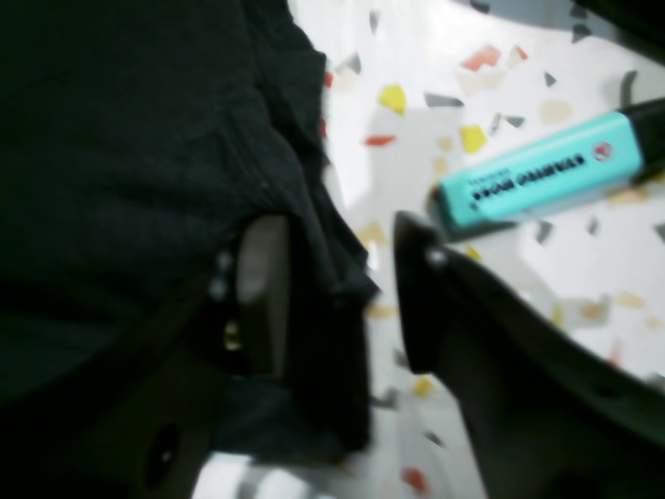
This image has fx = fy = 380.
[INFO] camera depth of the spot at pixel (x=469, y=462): 17 centimeters.
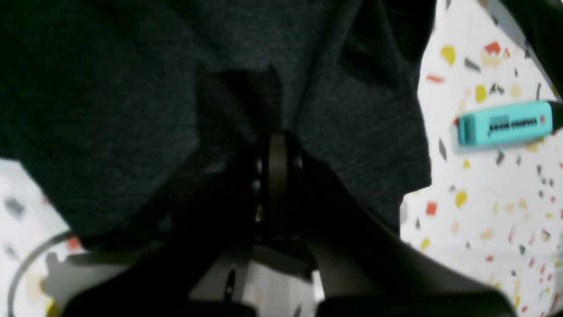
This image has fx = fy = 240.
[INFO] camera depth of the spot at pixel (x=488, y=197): 16 centimeters.
